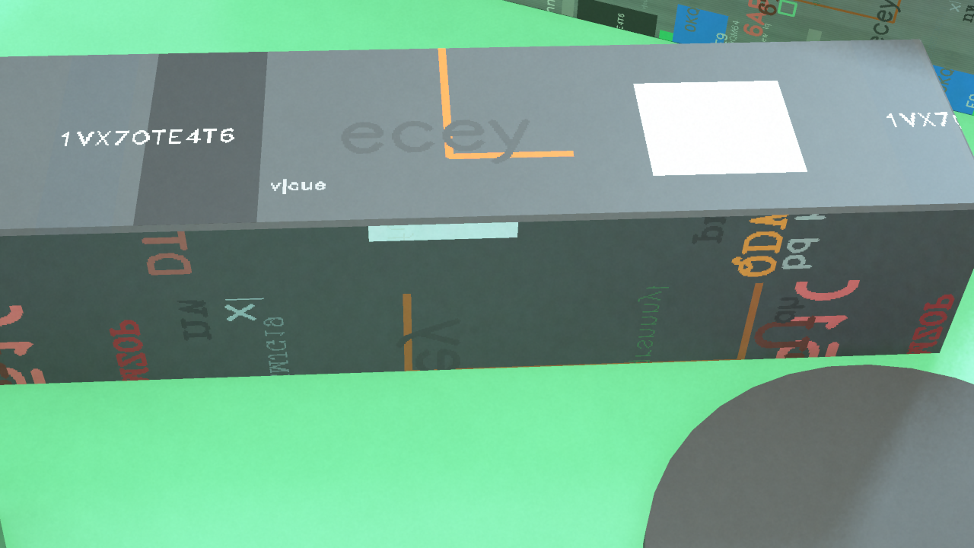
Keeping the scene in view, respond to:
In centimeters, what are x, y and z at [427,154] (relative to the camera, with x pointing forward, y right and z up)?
(24.1, -1.0, 2.0)

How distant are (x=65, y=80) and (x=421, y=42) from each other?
0.098 metres

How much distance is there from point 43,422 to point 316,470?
5.0 centimetres

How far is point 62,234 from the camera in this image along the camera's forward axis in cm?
22.7

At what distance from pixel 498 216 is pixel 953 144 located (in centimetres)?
8.3

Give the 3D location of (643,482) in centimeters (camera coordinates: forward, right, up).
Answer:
(24.3, 2.7, -3.6)

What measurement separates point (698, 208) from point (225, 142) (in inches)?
3.21

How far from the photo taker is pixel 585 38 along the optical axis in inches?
12.98

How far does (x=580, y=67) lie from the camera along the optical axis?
0.850 feet

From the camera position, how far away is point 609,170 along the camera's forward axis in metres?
0.240

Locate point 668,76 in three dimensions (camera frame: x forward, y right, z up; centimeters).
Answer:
(25.8, 3.3, 3.6)

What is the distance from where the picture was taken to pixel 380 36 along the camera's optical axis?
1.076 ft

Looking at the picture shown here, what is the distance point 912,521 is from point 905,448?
1.5 centimetres

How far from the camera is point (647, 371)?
26.1 centimetres

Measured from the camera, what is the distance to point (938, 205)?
23.6cm

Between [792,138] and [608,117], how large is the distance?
0.032 meters

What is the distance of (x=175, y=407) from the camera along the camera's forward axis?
0.826ft

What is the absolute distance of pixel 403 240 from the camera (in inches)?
9.18
